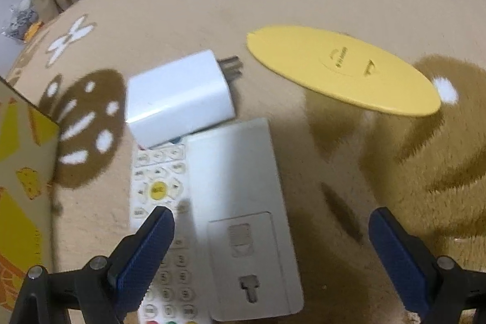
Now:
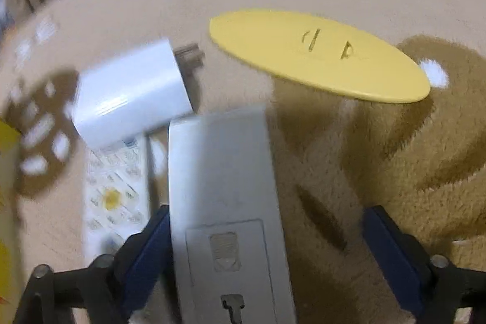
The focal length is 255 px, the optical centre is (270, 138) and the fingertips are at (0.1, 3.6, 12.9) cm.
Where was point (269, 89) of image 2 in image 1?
[301, 99]
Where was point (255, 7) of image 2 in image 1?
[288, 23]
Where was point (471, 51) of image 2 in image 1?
[481, 70]
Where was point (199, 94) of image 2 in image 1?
[238, 101]
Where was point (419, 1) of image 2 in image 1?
[436, 21]
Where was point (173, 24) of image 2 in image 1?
[212, 34]
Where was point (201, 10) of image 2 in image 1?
[238, 23]
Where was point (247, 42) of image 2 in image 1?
[282, 56]
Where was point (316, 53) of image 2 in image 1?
[342, 70]
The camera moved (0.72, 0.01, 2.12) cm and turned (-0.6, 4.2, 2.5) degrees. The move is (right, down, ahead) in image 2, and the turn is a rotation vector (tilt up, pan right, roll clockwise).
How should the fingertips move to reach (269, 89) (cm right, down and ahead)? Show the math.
Match in image 1: (301, 99)
Lens distortion: too large to triangulate
Depth ≈ 13.6 cm
Right of the camera = (x - centre x) × depth / focal length = (269 - 270) × 13.6 / 255 = -0.1 cm
Down from the camera = (y - centre y) × depth / focal length = (89 - 138) × 13.6 / 255 = -2.6 cm
From the fingertips = (right, down, depth) - fingertips = (-0.1, -2.6, 13.6) - (0.1, 3.6, 12.9) = (-0.2, -6.2, 0.7) cm
Between the fingers? no
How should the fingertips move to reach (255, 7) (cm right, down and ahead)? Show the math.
Match in image 1: (288, 23)
Lens distortion: too large to triangulate
Depth ≈ 16.7 cm
Right of the camera ≈ -1.1 cm
Down from the camera ≈ -9.5 cm
From the fingertips = (right, down, depth) - fingertips = (-1.1, -9.5, 16.7) - (0.1, 3.6, 12.9) = (-1.2, -13.1, 3.8) cm
Between the fingers? no
